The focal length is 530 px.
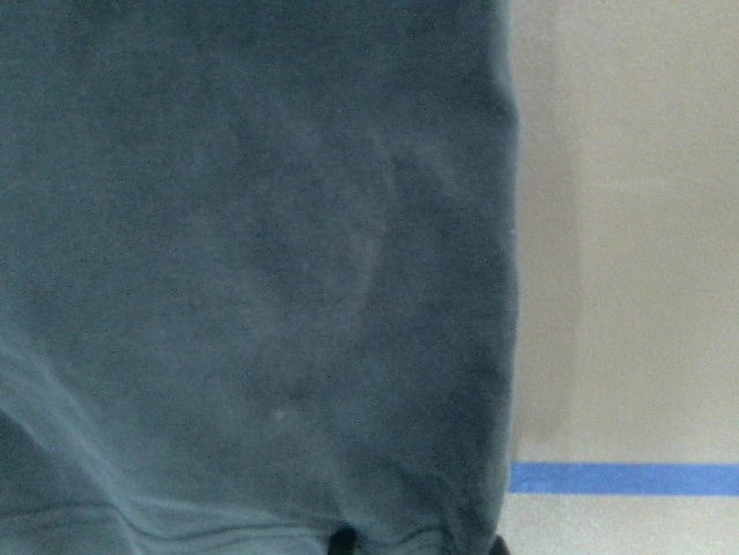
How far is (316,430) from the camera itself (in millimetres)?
128

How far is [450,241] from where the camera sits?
0.395 feet

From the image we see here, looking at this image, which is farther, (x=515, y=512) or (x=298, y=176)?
(x=515, y=512)

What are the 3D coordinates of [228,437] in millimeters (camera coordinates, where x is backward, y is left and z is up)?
(-128, 34, -39)

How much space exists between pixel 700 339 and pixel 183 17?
14.2cm

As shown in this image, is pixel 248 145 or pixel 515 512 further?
pixel 515 512

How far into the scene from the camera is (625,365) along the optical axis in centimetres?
13.5

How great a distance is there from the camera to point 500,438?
0.418 ft

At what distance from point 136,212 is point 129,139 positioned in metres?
0.016

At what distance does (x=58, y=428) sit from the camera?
136mm

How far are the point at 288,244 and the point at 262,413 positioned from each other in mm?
41

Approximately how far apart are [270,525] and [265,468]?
0.018m

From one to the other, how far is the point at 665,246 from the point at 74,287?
13.9 centimetres

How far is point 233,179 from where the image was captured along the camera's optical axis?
0.398 feet

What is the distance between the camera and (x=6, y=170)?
0.401ft

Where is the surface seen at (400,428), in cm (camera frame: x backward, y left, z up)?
(-12.7, -0.7, -3.6)

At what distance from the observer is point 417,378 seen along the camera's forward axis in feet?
0.412

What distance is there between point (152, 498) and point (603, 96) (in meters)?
0.143

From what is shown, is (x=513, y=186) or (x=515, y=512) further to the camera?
(x=515, y=512)

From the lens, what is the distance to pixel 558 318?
0.133 metres

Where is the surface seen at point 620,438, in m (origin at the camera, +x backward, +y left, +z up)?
(-0.140, -0.066, -0.043)
